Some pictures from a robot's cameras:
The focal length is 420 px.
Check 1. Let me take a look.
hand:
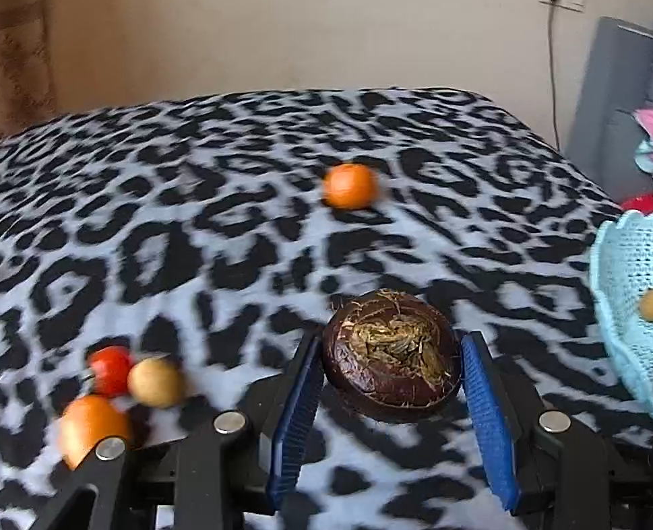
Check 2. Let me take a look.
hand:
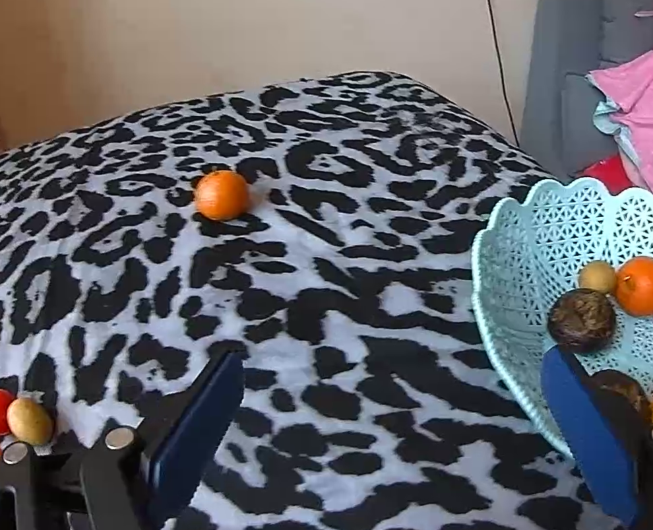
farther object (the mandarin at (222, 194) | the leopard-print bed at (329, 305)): the mandarin
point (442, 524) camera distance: 14.8cm
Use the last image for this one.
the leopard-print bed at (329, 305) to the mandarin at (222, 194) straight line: 11.3cm
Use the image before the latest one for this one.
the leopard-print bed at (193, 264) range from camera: 27.8cm
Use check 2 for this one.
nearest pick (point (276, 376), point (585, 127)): point (276, 376)
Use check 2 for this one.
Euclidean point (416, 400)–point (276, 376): 7.2cm
